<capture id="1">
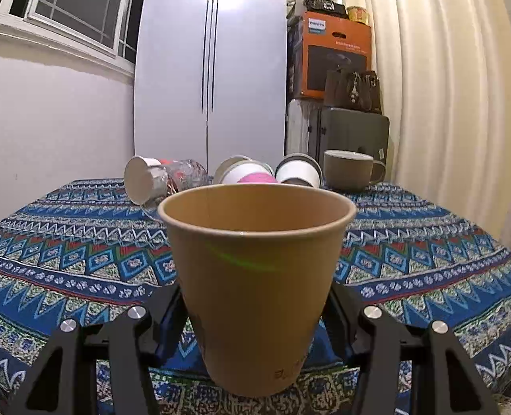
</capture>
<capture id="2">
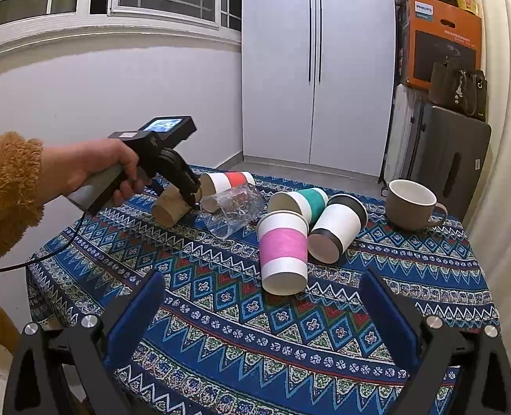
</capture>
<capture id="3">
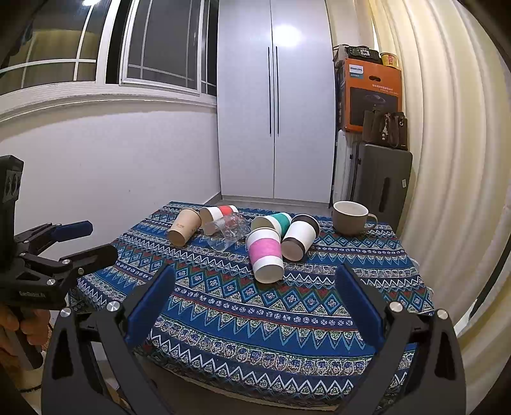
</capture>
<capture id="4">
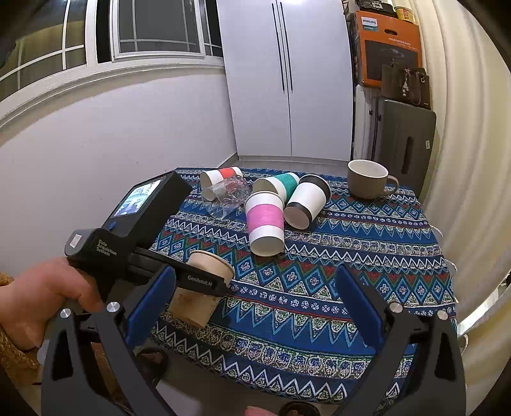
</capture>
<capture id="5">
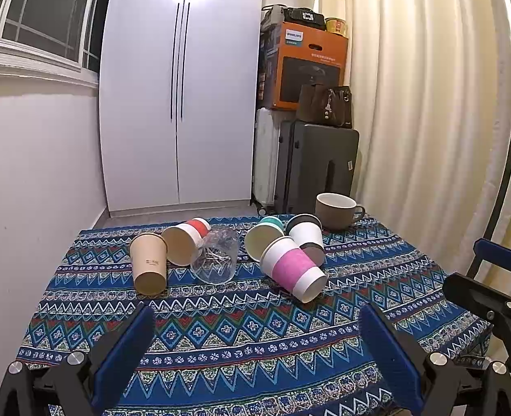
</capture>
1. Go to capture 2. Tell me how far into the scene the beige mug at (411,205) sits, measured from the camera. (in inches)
13.5 in
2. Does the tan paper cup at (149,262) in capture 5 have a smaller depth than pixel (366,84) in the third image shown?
Yes
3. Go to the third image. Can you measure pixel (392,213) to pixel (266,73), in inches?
55.4 in
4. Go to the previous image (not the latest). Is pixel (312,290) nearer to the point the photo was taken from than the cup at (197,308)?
No
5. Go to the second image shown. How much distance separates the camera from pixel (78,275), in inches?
11.6 in
